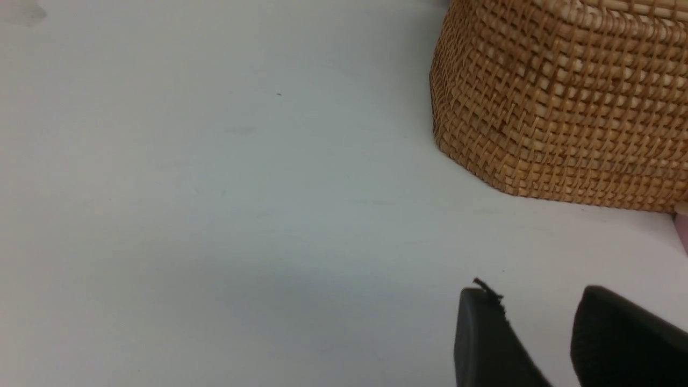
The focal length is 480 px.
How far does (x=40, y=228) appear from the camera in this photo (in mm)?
232

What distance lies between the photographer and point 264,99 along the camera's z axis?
1.096ft

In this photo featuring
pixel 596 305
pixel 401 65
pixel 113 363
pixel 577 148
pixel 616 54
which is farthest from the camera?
pixel 401 65

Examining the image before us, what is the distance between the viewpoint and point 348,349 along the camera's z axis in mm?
211

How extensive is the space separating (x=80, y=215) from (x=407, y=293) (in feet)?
0.543

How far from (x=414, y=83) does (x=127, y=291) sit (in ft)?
0.843

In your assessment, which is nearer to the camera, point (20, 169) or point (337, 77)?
point (20, 169)

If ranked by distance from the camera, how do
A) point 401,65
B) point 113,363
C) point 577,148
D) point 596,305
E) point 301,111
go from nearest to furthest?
point 596,305 → point 113,363 → point 577,148 → point 301,111 → point 401,65

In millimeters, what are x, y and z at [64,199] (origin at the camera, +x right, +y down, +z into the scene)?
(-143, 0, 247)

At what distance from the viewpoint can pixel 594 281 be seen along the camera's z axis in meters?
0.260

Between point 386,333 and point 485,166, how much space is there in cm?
13.0

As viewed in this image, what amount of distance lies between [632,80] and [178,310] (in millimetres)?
245

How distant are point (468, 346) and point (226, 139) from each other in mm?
237

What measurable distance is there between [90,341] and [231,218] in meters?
0.086

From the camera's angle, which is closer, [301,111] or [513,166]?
[513,166]

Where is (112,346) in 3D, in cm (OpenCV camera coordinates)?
(-9.4, 6.0, 19.7)

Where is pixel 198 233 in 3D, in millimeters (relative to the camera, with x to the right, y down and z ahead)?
(-74, 17, 244)

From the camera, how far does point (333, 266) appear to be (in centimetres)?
24.1

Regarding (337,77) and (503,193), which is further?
(337,77)

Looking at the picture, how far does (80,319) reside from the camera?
20.3 centimetres

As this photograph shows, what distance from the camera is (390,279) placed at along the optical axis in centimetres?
24.1

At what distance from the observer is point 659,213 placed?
0.308 metres

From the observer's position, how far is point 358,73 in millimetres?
377
